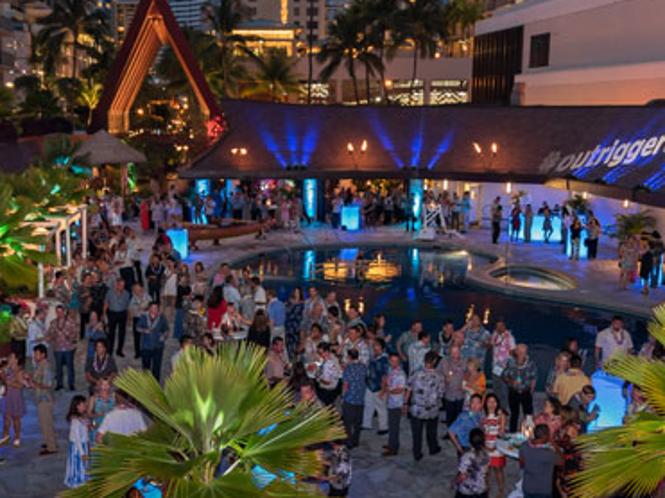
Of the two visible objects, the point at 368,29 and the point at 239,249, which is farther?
the point at 368,29

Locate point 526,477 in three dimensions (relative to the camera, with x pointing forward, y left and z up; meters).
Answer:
(9.94, -2.12, -2.52)

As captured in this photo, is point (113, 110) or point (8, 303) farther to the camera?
point (113, 110)

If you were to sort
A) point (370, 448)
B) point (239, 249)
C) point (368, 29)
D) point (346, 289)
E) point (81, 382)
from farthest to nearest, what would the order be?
1. point (368, 29)
2. point (239, 249)
3. point (346, 289)
4. point (81, 382)
5. point (370, 448)

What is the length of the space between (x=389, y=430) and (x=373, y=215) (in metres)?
27.3

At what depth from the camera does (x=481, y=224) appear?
4065cm

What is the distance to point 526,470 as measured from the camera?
9.90m

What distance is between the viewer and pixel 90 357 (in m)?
13.5

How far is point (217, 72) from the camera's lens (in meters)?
70.5

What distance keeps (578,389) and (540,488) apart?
271 centimetres

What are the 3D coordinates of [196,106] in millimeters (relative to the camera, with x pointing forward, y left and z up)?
(46184, 7021, 7279)

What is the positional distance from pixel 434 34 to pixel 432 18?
106 inches

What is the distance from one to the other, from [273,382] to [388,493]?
2294 mm

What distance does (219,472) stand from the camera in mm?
7684

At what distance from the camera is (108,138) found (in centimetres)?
3071

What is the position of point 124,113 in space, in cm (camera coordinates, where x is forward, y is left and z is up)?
(4527, 1054, 683)

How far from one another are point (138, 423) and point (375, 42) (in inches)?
2547

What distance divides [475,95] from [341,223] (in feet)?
126

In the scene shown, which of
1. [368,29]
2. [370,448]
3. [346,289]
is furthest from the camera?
[368,29]

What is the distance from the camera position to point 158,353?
16.2m

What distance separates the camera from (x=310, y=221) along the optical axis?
134 feet

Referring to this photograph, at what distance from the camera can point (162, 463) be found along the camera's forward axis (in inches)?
245

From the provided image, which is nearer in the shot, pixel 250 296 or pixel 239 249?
pixel 250 296
